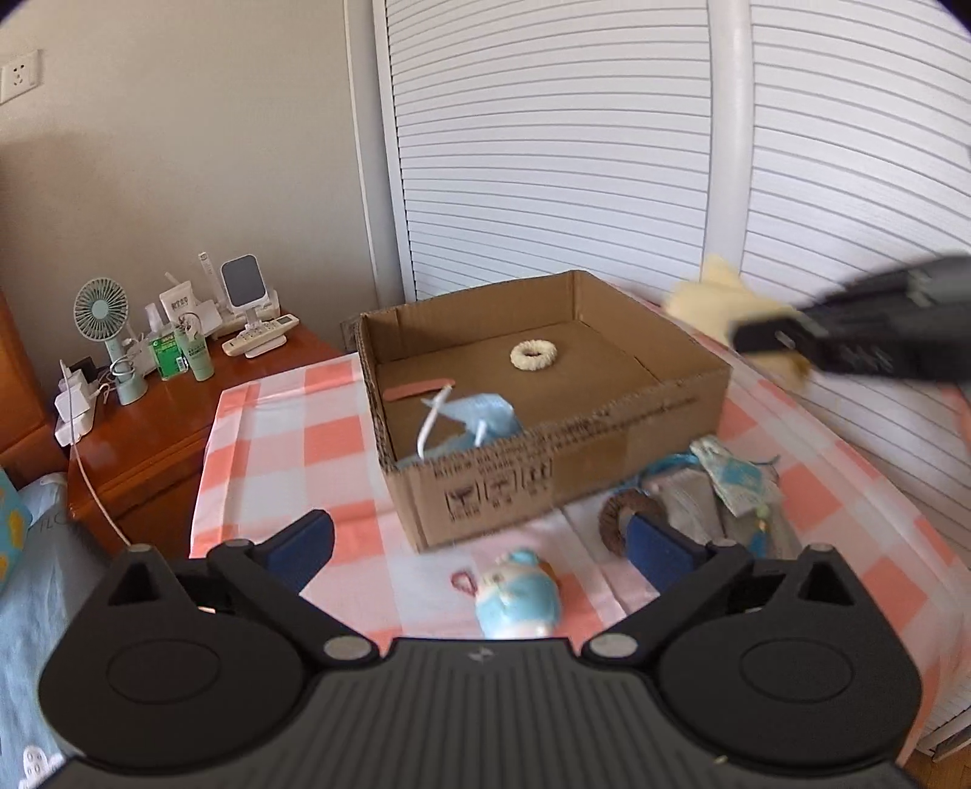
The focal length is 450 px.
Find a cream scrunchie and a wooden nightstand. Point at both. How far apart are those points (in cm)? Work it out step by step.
Cream scrunchie: pixel (534, 354), depth: about 45.2 cm
Wooden nightstand: pixel (143, 450), depth: about 48.7 cm
Offset across the image: about 52.2 cm
Depth offset = 48.7 - 45.2 = 3.5 cm
Distance = sqrt(offset across the image^2 + depth offset^2) = sqrt(52.2^2 + 3.5^2) = 52.3 cm
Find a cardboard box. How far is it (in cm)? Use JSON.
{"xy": [571, 403], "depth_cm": 38.3}
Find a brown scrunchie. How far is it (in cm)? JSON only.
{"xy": [632, 499], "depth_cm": 27.3}
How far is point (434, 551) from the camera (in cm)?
29.1
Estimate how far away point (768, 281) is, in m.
0.426
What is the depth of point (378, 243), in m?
1.016
